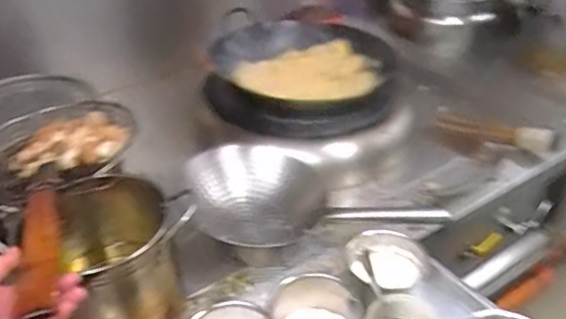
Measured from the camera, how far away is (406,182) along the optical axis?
132.0 cm

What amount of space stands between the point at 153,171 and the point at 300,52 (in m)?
0.501

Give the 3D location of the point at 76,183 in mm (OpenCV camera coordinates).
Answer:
(-343, 39, 944)

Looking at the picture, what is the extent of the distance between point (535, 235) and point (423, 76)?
1.818 ft

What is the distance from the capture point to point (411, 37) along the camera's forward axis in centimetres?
195.6

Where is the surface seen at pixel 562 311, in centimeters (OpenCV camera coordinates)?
(102.5, 55.5, 208.4)

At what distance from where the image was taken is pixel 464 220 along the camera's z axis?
47.27 inches

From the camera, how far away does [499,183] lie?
3.955ft

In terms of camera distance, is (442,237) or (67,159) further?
(442,237)

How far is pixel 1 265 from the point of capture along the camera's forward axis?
2.103ft

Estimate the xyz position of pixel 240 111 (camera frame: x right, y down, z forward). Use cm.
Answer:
(-10.2, -11.4, 136.8)

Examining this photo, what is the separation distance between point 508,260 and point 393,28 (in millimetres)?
898

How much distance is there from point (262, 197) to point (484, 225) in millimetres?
558

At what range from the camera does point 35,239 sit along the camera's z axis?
29.20 inches

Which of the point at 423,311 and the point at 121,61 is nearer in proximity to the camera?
the point at 423,311

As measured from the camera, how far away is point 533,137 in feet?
4.240

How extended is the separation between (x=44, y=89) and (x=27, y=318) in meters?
0.948

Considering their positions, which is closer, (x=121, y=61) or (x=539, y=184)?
(x=539, y=184)

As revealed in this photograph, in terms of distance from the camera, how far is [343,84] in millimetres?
1501

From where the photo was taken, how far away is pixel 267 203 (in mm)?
1176

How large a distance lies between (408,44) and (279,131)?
32.48 inches

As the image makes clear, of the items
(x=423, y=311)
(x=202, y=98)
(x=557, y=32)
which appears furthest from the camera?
(x=557, y=32)

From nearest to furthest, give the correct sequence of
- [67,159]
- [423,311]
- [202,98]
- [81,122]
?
[423,311]
[67,159]
[81,122]
[202,98]
